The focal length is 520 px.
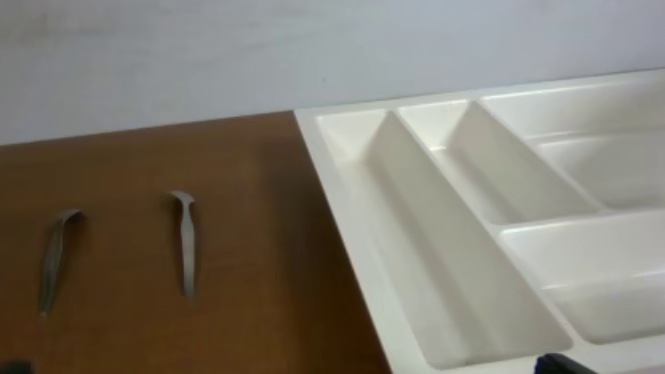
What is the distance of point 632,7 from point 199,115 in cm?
54.3

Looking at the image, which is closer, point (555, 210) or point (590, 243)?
point (590, 243)

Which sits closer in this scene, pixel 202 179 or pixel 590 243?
pixel 590 243

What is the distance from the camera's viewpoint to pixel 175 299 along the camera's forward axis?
0.349 meters

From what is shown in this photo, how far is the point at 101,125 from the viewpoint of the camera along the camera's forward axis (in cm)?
58.1

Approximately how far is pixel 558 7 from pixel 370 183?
13.95 inches

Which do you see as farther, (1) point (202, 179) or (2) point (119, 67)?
(2) point (119, 67)

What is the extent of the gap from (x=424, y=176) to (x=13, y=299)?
0.322 m

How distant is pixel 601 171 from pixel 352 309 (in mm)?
260

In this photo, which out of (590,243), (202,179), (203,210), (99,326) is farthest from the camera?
(202,179)

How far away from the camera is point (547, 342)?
0.277 metres

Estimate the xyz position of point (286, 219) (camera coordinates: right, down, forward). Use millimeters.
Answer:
(-39, 27, 430)

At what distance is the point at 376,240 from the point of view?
409 millimetres

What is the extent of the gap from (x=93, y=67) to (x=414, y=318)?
1.431 feet

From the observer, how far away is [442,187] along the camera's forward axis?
1.306 feet

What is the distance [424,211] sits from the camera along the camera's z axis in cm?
41.8

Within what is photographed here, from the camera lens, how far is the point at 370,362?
305 mm

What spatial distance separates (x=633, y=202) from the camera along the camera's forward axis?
44.9cm

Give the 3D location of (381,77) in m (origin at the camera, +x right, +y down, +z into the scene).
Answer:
(0.057, -0.131, 0.634)

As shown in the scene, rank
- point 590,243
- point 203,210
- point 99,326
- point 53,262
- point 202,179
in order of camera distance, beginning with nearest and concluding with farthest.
point 99,326
point 590,243
point 53,262
point 203,210
point 202,179

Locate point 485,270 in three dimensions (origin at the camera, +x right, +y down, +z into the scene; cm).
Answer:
(9.5, 5.3, 33.4)

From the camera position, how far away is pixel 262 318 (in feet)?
1.096

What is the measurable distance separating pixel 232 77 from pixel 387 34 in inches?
7.31
